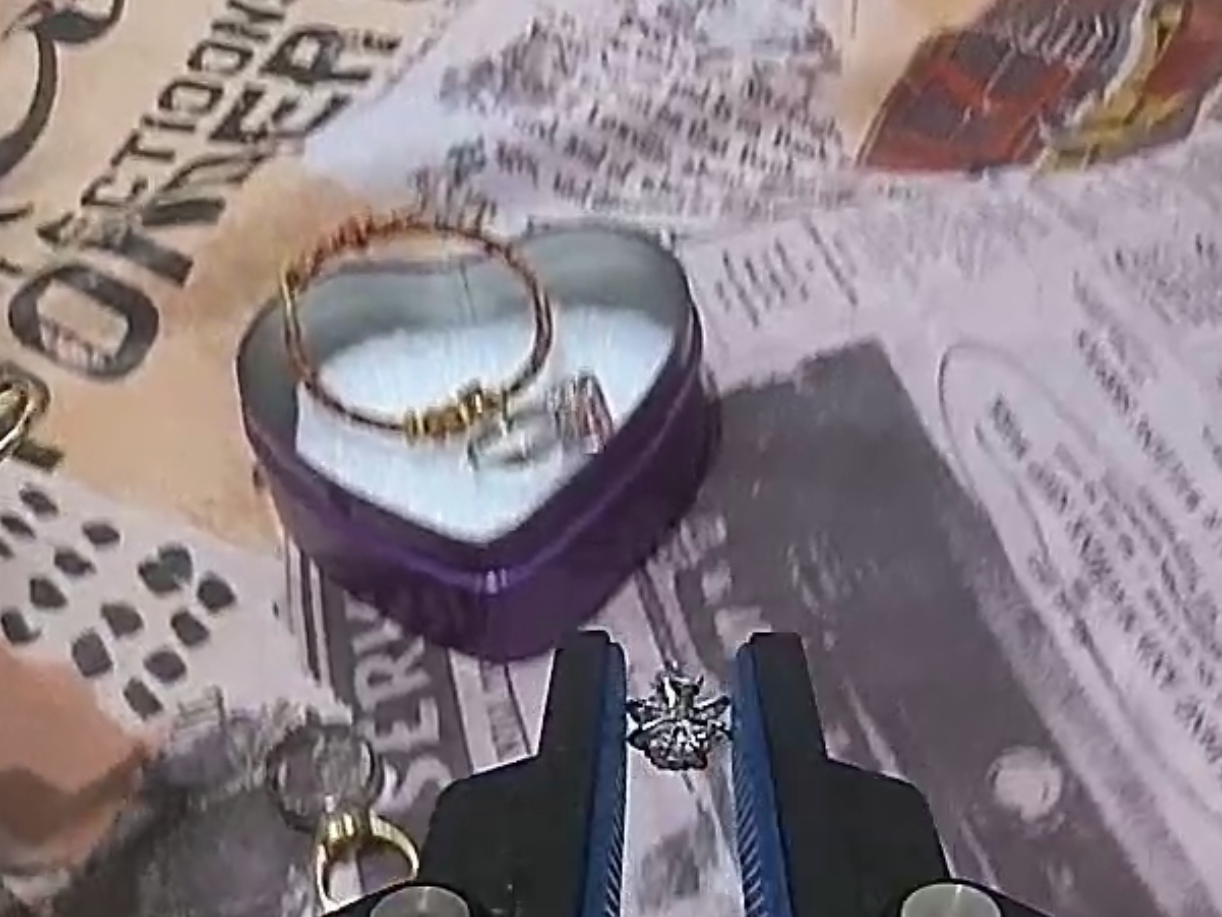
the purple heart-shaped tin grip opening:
95 millimeters
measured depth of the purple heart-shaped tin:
218 millimeters
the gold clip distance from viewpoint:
207 millimeters
